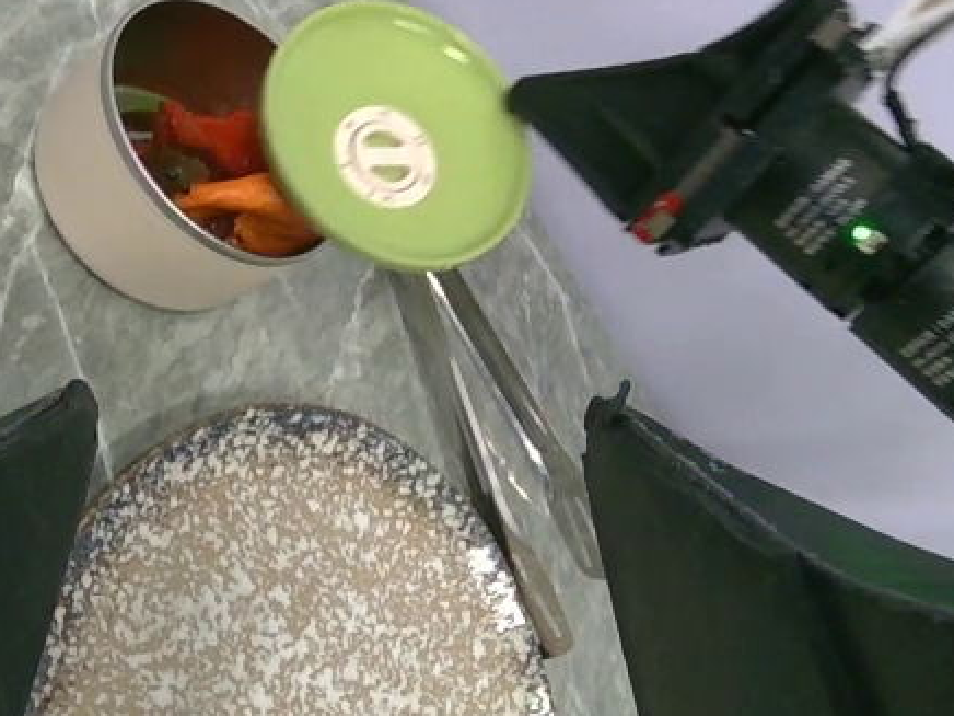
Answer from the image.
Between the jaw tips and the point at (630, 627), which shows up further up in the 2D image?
the jaw tips
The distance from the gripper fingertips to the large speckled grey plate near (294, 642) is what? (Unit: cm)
approximately 21.9 cm
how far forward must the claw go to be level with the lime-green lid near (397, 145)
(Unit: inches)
approximately 7.2 in
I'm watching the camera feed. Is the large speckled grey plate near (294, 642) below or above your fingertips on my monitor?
below
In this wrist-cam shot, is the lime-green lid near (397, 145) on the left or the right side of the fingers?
right
